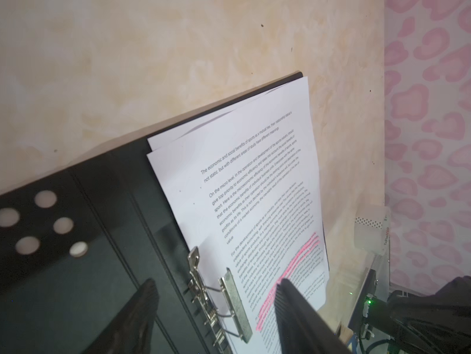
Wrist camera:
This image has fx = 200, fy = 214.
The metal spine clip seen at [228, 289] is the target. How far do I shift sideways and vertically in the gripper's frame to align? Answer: 0.4 in to the right and 2.4 in down
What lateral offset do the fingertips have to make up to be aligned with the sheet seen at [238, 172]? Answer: 0.8 in to the right
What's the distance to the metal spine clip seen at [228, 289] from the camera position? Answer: 6.3 in
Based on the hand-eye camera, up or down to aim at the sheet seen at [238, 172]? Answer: up
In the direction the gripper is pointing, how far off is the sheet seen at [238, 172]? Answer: 3.9 in
